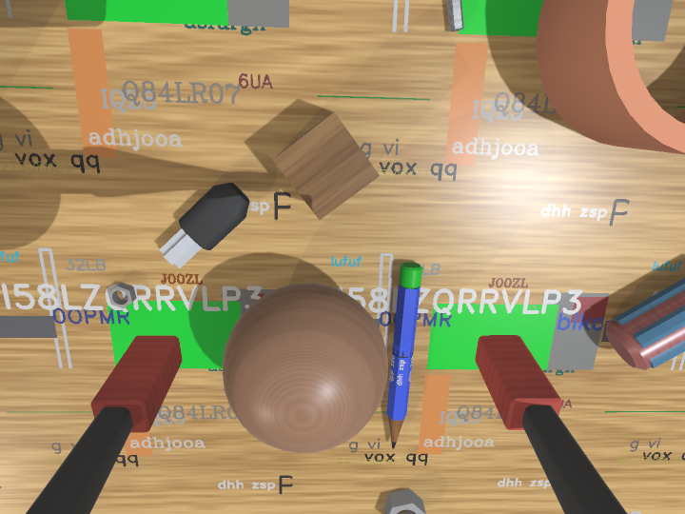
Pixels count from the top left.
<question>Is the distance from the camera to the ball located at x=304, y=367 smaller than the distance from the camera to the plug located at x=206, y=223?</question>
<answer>yes</answer>
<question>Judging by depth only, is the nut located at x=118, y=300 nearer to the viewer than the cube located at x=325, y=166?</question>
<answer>no</answer>
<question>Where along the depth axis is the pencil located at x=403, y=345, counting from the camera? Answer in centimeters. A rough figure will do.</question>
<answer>It's about 21 centimeters away.</answer>
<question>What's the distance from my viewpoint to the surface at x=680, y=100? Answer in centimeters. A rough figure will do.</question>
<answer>About 19 centimeters from the camera.</answer>
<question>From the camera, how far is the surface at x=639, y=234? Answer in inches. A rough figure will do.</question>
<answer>About 8 inches from the camera.</answer>
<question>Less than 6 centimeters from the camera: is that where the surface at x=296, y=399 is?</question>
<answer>no</answer>
